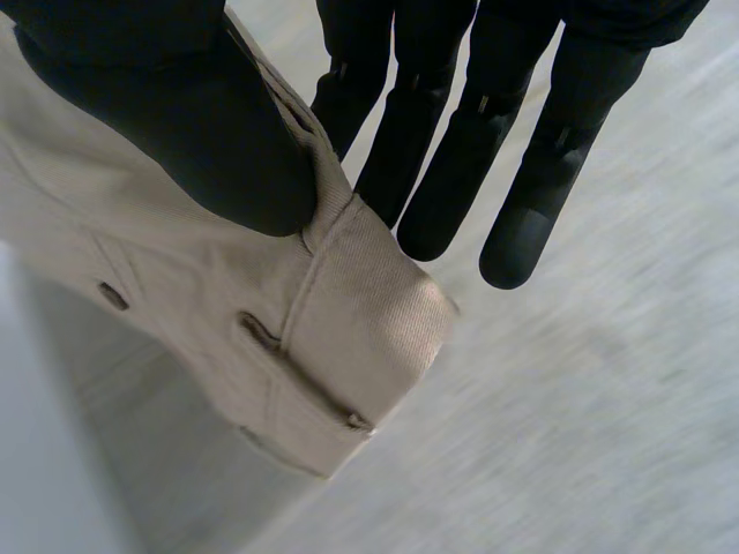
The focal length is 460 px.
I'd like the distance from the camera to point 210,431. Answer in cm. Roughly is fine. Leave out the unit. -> 51
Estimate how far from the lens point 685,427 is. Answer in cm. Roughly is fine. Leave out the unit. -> 44
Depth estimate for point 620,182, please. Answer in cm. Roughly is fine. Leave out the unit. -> 53
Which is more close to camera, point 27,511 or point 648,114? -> point 27,511
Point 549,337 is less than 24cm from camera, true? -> no
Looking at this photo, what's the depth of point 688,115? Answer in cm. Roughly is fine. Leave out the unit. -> 54
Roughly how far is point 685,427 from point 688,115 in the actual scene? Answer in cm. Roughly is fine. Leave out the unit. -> 36
